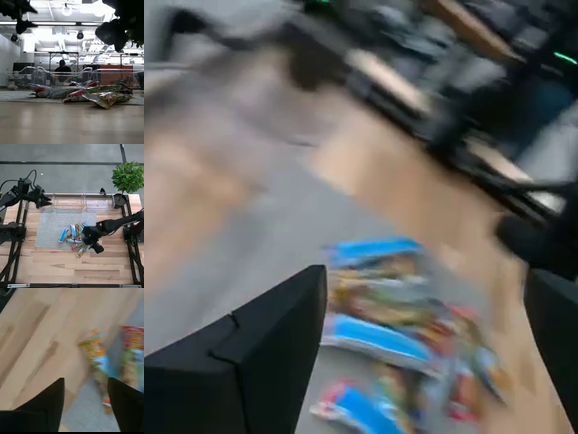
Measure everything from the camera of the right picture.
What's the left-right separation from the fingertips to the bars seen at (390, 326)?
0.020 metres left or so.
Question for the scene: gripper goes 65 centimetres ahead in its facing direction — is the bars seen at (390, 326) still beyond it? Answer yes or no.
No
